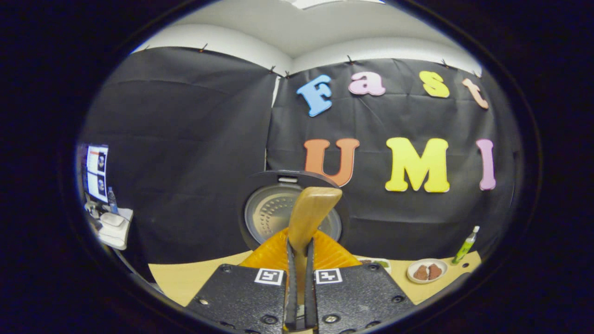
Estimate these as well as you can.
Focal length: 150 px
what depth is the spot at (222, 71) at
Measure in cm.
Approx. 78.0 cm
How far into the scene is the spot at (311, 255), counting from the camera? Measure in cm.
Approx. 9.0 cm
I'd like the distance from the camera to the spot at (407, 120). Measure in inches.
Approx. 23.5 in
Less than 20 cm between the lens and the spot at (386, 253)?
No
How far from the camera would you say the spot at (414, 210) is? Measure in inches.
Approx. 20.7 in
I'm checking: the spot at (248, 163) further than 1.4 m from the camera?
No
